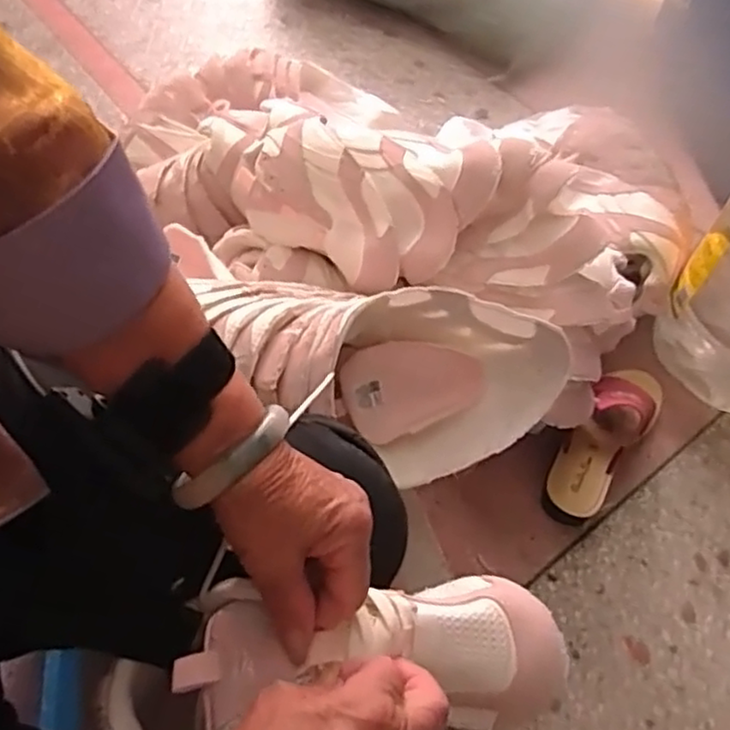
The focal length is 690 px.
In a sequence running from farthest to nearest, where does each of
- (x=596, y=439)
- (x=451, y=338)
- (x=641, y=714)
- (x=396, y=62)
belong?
1. (x=396, y=62)
2. (x=596, y=439)
3. (x=641, y=714)
4. (x=451, y=338)

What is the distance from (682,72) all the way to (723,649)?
0.906m

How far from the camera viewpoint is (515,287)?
2.263 feet

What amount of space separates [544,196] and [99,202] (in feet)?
1.680

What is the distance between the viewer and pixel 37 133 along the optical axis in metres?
0.241

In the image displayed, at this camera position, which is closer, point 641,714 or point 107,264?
point 107,264

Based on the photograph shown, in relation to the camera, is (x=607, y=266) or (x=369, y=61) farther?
(x=369, y=61)

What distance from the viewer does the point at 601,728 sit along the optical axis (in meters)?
0.655

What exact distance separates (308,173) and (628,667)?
59.2 centimetres

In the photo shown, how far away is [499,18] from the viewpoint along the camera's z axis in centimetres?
124.4

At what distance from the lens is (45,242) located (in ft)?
0.837

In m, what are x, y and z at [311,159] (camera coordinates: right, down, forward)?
(-0.054, -0.207, 0.691)

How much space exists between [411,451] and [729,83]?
2.839ft

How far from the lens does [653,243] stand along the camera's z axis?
2.720ft

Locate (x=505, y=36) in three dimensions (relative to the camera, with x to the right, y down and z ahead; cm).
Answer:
(25.6, -60.1, 125.5)

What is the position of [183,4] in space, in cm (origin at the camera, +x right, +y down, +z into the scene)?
(-35.5, -70.6, 134.3)

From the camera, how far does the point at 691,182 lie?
1.114 m

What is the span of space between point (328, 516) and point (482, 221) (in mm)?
456

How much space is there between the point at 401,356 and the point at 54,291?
0.360 m

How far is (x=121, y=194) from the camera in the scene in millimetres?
268

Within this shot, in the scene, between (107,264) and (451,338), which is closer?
(107,264)

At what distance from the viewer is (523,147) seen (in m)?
0.689

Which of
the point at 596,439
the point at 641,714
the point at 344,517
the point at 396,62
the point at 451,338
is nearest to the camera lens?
the point at 344,517
